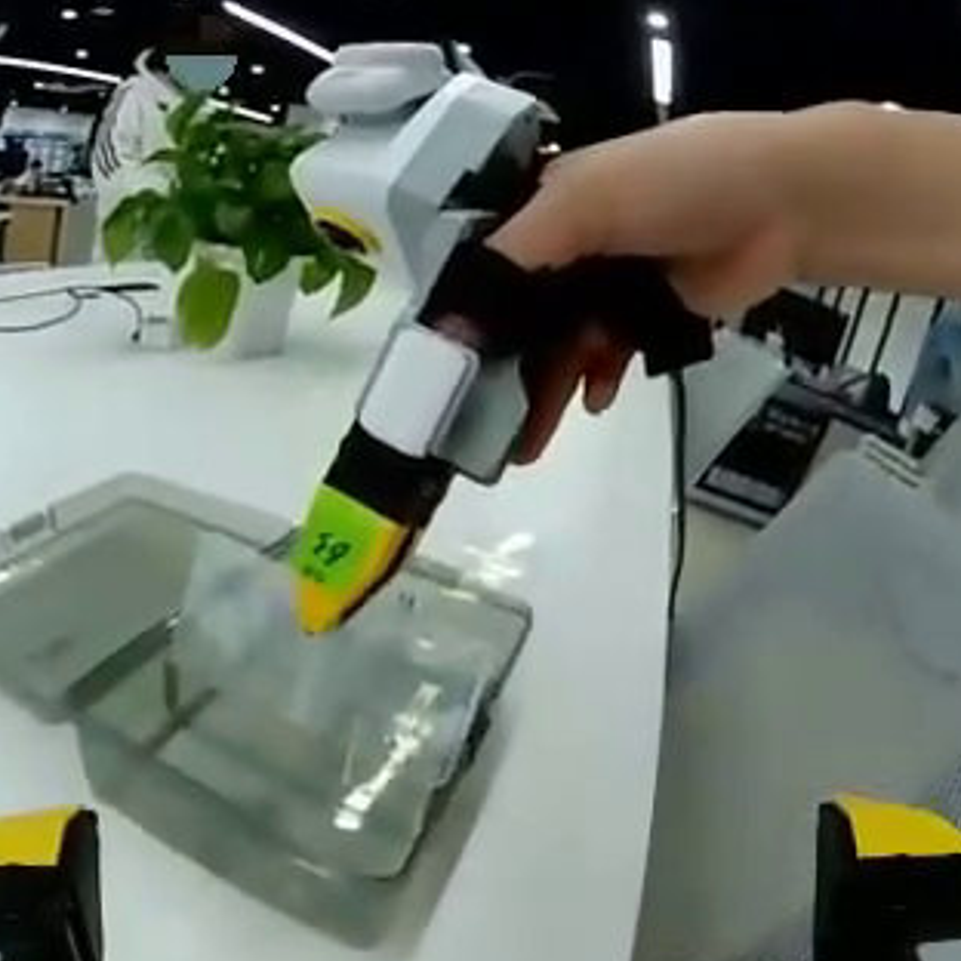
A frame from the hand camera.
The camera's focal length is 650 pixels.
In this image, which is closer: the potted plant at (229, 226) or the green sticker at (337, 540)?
The green sticker
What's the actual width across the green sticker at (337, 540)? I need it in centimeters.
2.2 cm
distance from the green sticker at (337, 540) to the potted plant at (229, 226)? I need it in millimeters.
560 mm
